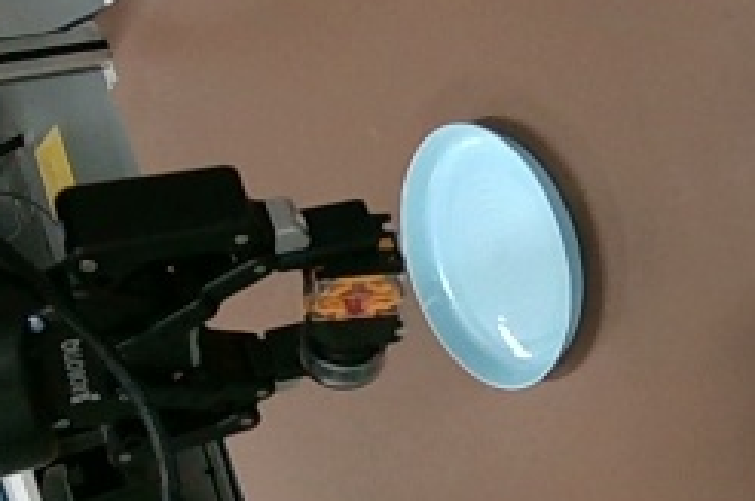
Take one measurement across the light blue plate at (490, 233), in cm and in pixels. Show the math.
Real span ≈ 18.1 cm
Opposite edges: (456, 127), (529, 382)
Apparent span = √((529 - 456)² + (382 - 127)²) = 265 px
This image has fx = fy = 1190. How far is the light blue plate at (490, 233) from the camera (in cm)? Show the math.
Distance from the camera = focal length × real span / apparent span = 1190 × 18.1 / 265 = 81.3 cm
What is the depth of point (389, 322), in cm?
45.5
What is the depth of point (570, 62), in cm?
72.9
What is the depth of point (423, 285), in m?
0.88
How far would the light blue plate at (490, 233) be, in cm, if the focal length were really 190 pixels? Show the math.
Distance from the camera = focal length × real span / apparent span = 190 × 18.1 / 265 = 13.0 cm
